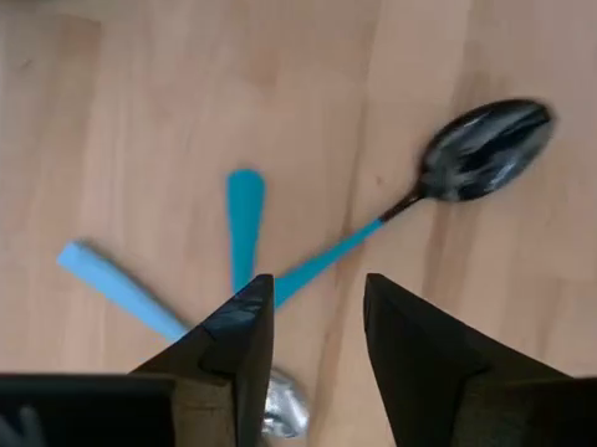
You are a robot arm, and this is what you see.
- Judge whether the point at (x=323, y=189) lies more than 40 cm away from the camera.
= no
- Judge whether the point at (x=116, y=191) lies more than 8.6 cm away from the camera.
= yes
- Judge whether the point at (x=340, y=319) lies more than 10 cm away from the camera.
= yes
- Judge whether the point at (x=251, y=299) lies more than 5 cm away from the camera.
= yes
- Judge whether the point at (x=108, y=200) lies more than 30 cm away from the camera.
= no
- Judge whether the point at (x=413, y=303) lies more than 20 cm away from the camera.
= no
